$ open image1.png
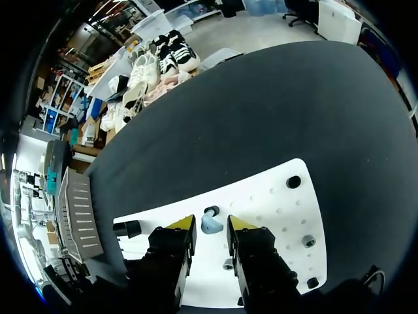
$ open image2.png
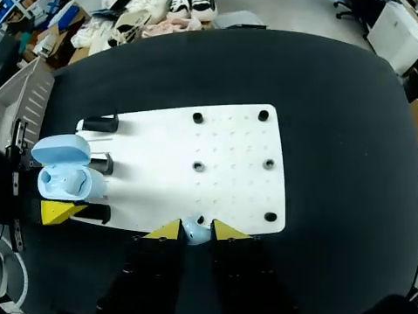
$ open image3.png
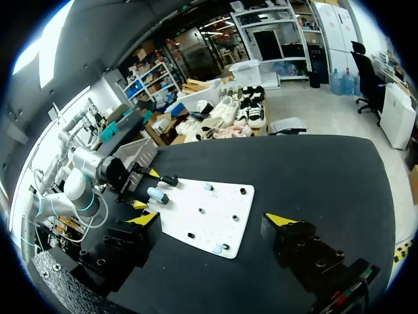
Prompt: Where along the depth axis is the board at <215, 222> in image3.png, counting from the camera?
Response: 265 millimetres

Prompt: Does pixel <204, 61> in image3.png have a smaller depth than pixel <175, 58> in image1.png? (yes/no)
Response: no

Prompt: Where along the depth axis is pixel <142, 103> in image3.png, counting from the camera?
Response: 3677 millimetres

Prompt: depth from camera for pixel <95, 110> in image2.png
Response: 255 millimetres

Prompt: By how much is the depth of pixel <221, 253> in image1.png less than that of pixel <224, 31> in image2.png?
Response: 154 millimetres

